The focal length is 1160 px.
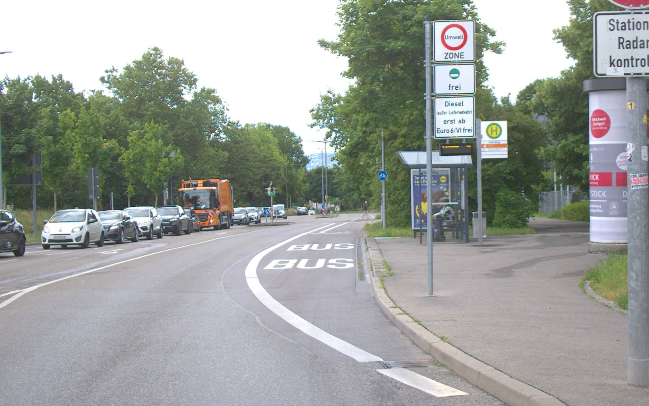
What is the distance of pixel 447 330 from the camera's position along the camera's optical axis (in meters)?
12.2

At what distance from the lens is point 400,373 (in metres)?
10.3

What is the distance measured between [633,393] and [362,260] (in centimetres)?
1975

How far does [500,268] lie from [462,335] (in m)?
10.8

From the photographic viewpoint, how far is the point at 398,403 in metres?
8.76

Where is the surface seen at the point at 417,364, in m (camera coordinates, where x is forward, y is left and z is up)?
(10.60, -0.87, -1.51)

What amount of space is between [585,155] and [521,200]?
120 inches

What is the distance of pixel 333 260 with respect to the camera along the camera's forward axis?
2811cm

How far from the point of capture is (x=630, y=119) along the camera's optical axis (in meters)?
27.1

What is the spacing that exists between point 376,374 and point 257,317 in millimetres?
5138

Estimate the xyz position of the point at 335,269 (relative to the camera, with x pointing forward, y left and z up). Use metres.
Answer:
(25.11, -0.29, -1.53)

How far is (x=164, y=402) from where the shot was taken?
8841 millimetres

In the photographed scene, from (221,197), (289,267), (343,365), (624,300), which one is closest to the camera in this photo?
(343,365)

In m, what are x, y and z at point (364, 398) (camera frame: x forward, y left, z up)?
(8.95, -0.33, -1.53)

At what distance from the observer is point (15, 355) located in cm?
1145

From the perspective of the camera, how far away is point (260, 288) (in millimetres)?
20366

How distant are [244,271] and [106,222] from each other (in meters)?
20.3

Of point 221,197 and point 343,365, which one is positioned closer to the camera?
point 343,365

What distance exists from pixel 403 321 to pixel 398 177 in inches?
1423

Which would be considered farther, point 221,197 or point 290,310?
point 221,197

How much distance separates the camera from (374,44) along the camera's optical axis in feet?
132

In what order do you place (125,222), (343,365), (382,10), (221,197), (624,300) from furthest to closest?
(221,197) > (125,222) > (382,10) > (624,300) > (343,365)

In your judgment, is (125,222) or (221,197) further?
(221,197)
